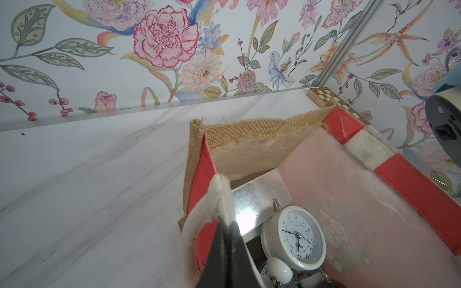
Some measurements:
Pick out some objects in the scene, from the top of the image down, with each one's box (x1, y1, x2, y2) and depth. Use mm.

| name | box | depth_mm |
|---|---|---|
| checkered wooden board | [307, 87, 370, 125] | 692 |
| white alarm clock | [261, 206, 326, 271] | 221 |

